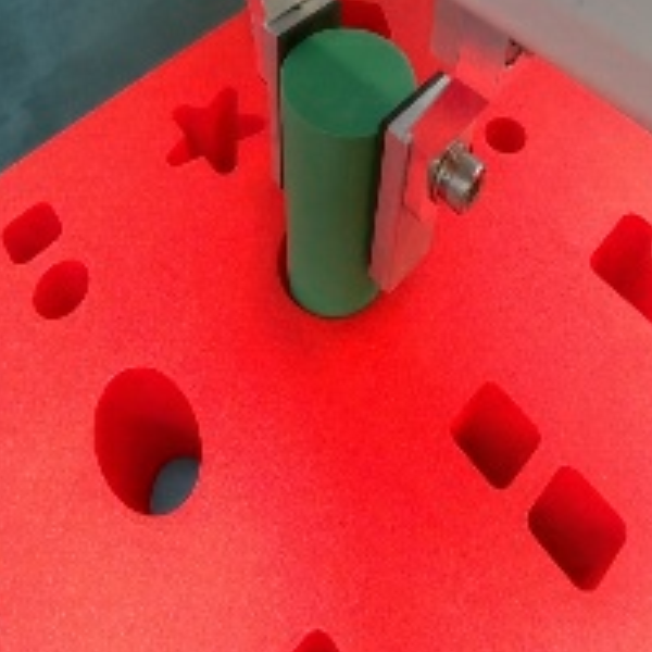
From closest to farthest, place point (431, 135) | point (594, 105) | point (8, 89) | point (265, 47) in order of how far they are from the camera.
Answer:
point (431, 135) → point (265, 47) → point (594, 105) → point (8, 89)

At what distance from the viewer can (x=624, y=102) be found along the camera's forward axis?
6.7 cm

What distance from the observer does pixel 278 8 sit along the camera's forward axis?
0.125 metres

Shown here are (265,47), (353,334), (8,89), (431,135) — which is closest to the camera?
(431,135)

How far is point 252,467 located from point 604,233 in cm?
12.3

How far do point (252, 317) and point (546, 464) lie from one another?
0.086 m

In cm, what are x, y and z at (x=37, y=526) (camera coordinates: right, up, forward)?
(-7.2, -3.8, 12.6)

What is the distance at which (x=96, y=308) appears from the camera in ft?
0.512

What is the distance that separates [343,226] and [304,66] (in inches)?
1.20

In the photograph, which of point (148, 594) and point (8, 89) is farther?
point (8, 89)

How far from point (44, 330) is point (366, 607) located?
112 mm

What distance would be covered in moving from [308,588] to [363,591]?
0.013 metres

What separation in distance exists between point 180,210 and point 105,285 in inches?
1.22

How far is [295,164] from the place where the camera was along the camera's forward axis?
12.4 cm

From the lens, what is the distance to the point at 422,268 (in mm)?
158

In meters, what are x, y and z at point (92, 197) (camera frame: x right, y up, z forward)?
(-0.082, 0.034, 0.177)

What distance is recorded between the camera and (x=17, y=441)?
0.449ft

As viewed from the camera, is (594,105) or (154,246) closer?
(154,246)

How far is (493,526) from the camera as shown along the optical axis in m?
0.125

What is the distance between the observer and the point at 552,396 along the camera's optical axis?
14.0cm

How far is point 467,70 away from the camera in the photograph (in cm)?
9.7

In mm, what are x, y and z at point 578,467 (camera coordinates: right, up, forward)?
(64, -27, 131)
